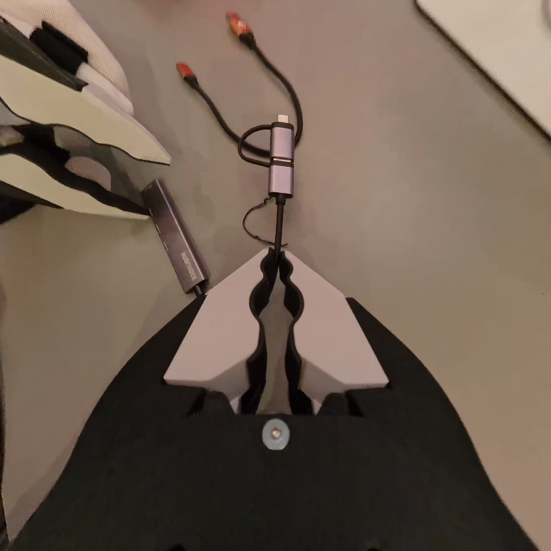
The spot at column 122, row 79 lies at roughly 16.4 cm from the camera.
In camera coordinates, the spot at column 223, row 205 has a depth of 19.5 cm.
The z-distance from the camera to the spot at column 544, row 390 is 13.0 cm.
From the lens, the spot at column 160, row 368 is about 6.7 cm away.
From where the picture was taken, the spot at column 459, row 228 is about 15.3 cm away.
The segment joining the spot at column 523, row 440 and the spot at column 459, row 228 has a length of 12.7 cm.
